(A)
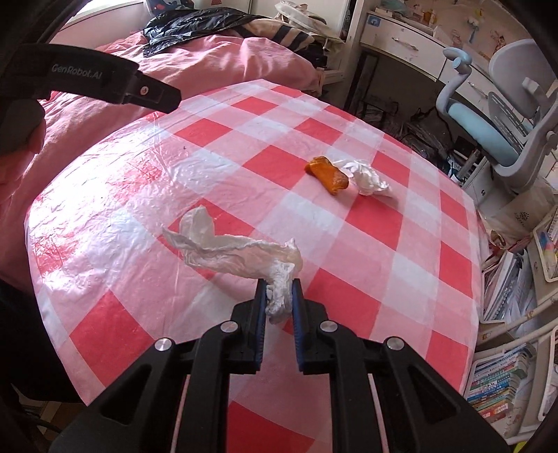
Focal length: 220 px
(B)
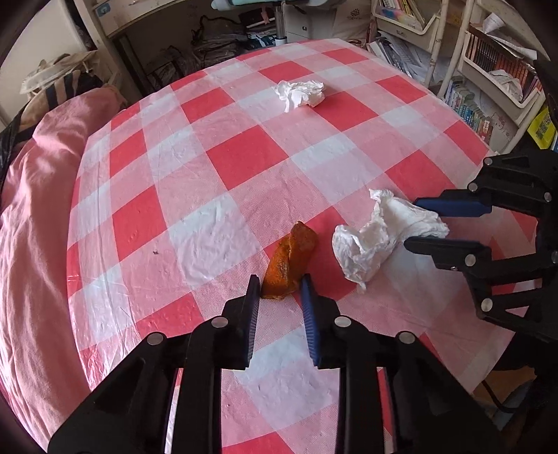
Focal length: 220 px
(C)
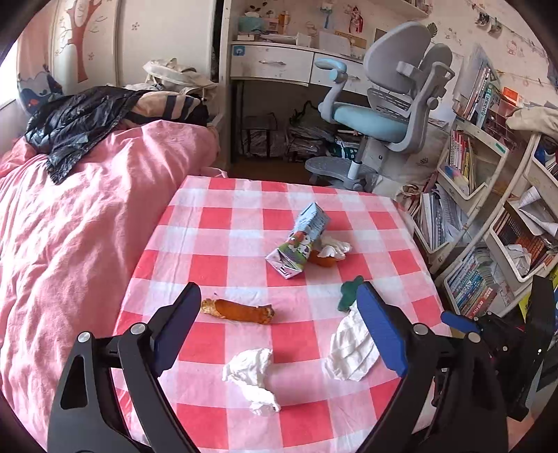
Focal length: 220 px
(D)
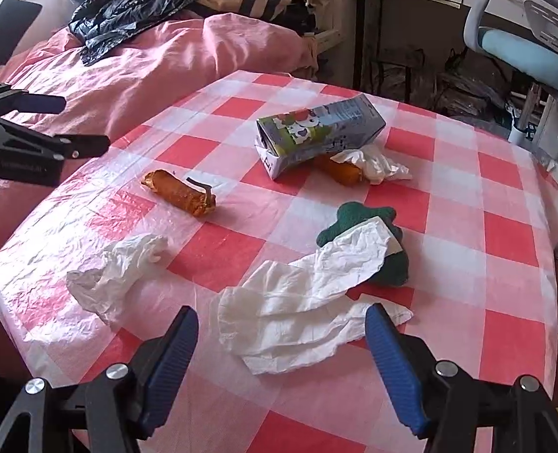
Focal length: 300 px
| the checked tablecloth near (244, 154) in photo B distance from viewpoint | 176 millimeters |
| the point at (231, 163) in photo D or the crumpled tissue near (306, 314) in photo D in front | The crumpled tissue near (306, 314) in photo D |
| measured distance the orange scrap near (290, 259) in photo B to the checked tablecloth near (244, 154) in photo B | 105 millimeters |
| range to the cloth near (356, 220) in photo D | 206 millimeters |
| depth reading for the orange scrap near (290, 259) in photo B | 119 millimeters |
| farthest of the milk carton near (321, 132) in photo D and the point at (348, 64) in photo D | The point at (348, 64) in photo D |
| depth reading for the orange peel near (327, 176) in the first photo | 196 millimeters |
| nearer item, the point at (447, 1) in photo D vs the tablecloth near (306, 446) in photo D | The tablecloth near (306, 446) in photo D |
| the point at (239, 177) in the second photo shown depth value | 167 millimeters |
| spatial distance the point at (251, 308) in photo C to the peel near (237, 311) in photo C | 18 millimeters |
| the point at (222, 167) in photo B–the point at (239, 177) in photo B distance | 20 millimeters |
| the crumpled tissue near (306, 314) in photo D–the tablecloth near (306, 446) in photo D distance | 79 millimeters |
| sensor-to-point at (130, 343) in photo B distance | 117 millimeters |
